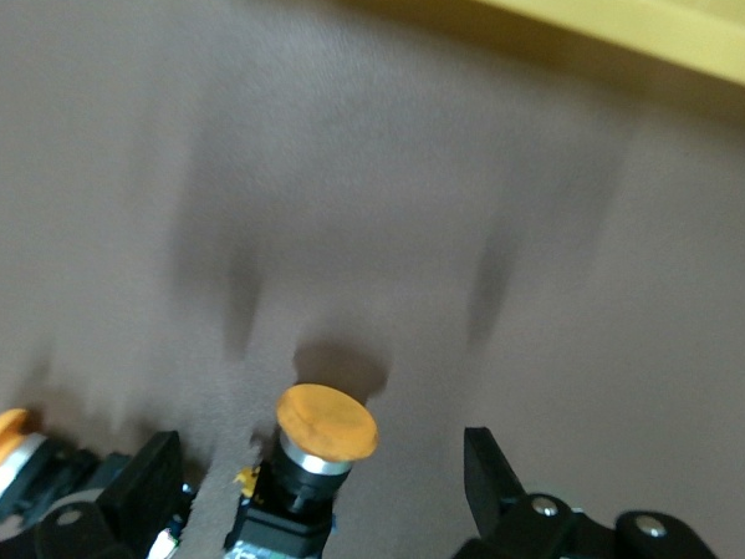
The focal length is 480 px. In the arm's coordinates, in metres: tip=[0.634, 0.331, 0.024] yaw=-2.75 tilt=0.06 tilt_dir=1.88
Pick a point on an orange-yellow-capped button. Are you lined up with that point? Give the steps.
Orange-yellow-capped button: pixel (325, 425)
Going straight down, the gripper lands at: (323, 437)
Gap right in the picture ≈ 0.001 m
Gap up in the picture ≈ 0.004 m
Picture right, in the arm's axes = (cos(yaw), sin(yaw)) = (cos(-2.75), sin(-2.75)) = (-0.924, -0.382)
Picture up, in the arm's axes = (-sin(yaw), cos(yaw)) = (0.382, -0.924)
Move = gap right · picture right + gap up · picture up = 0.001 · (-0.924, -0.382) + 0.004 · (0.382, -0.924) = (0.001, -0.004) m
Target = tip + move = (0.634, 0.331) + (0.001, -0.004) = (0.635, 0.327) m
Length of the move = √(0.001² + (-0.004)²) = 0.004 m
Lined up (within 0.02 m)? 0.004 < 0.02, so yes
